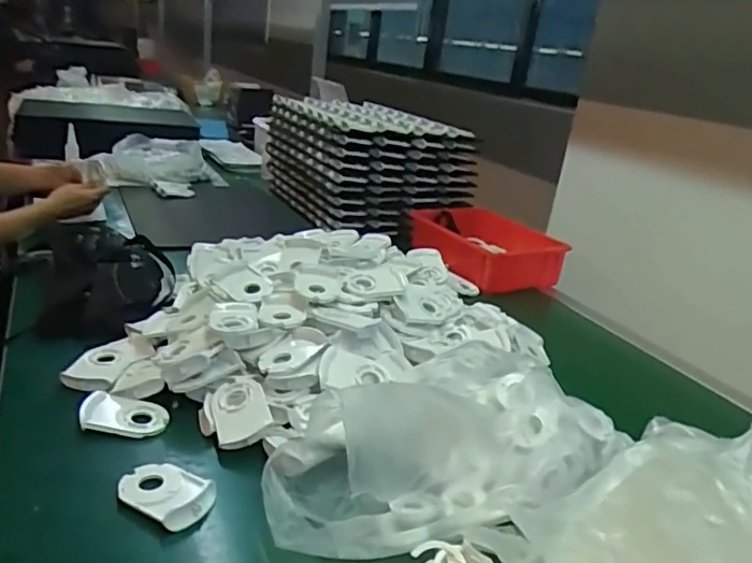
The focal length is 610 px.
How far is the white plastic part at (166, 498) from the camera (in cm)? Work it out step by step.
Opposite edges: (133, 470), (205, 515)
Actual size: about 7.6 cm
Apparent size = sqrt((205 - 133)^2 + (515 - 470)^2) = 85 px
Depth = focal length * actual size / apparent size = 610 * 7.6 / 85 = 54.5 cm
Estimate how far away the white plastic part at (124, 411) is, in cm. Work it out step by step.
Opposite edges: (79, 408), (168, 423)
Actual size: about 9.4 cm
Apparent size = sqrt((168 - 79)^2 + (423 - 408)^2) = 90 px
Depth = focal length * actual size / apparent size = 610 * 9.4 / 90 = 63.7 cm
